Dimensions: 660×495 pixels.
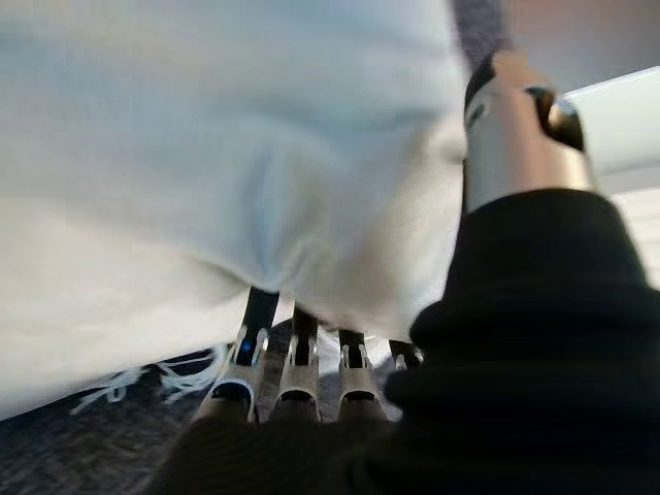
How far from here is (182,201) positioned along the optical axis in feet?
0.47

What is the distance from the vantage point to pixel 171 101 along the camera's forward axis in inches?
5.37

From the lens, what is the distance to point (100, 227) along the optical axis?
138 mm

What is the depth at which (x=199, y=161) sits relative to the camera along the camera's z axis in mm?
143

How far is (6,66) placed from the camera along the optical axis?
0.368 ft

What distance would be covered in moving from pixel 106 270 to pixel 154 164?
0.175 feet

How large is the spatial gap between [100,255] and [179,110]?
7.3 cm

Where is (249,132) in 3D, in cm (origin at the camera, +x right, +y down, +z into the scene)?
(-3.6, -5.5, 14.5)

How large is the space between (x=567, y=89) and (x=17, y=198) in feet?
1.96

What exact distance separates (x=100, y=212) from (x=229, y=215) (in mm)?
53

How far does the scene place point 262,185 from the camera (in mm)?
147

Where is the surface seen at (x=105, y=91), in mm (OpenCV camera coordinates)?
(-90, -65, 127)

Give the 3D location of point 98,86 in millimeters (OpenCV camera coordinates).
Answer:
(-92, -67, 126)

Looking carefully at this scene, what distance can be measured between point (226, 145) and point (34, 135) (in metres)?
0.07

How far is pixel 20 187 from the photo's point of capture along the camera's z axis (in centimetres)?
12.3

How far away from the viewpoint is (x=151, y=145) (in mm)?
137

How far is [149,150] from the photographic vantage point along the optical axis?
0.448 ft
